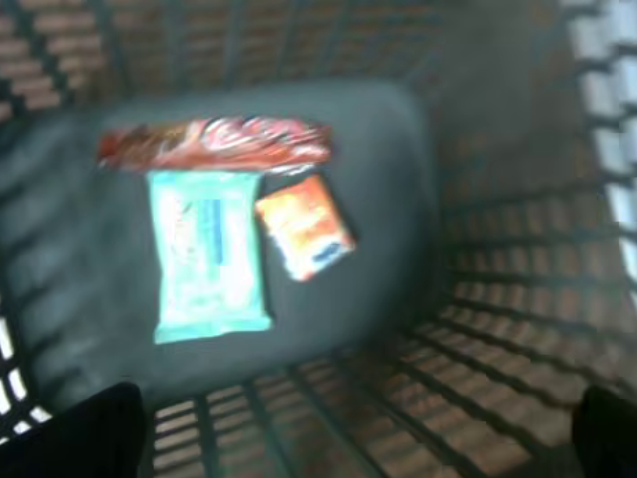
Q: Would a gripper nudging the red packet located at (x=216, y=143) straight to the image's vertical midline push it left or right?
A: right
Q: After a horizontal flip of this frame, like a selfie preview, where would the teal packet located at (x=205, y=252) appear: right or left?
A: right
Q: If the teal packet located at (x=205, y=252) should be pushed away from the orange packet located at (x=305, y=227), do the fingers go on its left or right side in the camera image?
A: right
